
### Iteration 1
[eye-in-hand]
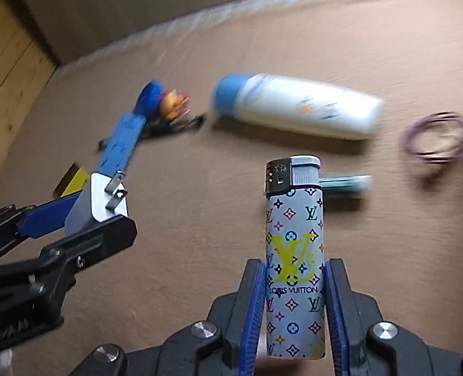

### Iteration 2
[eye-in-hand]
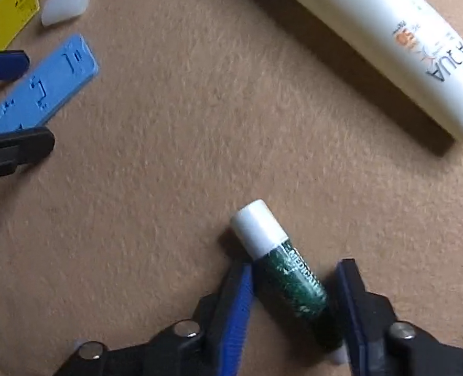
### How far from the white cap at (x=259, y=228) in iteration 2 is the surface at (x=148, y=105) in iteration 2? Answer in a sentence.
The distance is about 78mm.

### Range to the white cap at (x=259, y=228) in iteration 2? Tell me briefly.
Somewhere near 115mm.

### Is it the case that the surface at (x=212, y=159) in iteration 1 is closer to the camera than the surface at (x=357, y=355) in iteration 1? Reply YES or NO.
NO

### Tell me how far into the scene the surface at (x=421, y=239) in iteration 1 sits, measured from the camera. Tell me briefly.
178mm.

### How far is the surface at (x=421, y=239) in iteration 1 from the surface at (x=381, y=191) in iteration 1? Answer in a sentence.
It comes to 44mm.

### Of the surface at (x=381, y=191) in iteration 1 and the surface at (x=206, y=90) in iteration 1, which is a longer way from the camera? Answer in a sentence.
The surface at (x=206, y=90) in iteration 1 is further.

